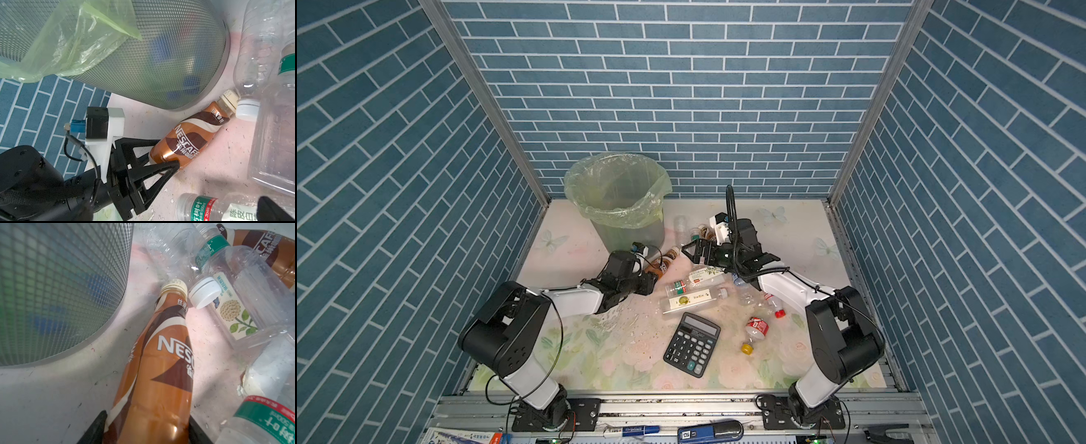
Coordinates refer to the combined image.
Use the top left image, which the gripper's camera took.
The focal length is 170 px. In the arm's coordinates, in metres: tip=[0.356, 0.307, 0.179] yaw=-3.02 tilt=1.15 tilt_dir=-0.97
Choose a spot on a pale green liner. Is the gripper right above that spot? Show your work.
Pale green liner: at (90, 33)
Going straight down, the gripper lands at: (248, 205)
Offset right in the picture ≈ -0.055 m
Offset up in the picture ≈ 0.137 m
Picture right, in the arm's axes = (cos(yaw), sin(yaw)) = (cos(-3.02), sin(-3.02)) = (-0.993, -0.121)
Picture up, in the arm's axes = (-sin(yaw), cos(yaw)) = (0.121, -0.993)
Move = offset right * picture right + offset up * picture up = -0.055 * (-0.993, -0.121) + 0.137 * (0.121, -0.993) = (0.071, -0.129) m
Goal = tip + move = (0.356, 0.307) + (0.071, -0.129) = (0.427, 0.178) m
Distance to move = sqrt(0.071^2 + (-0.129)^2) = 0.147 m
Lined up (within 0.02 m)? 0.147 >= 0.02, so no
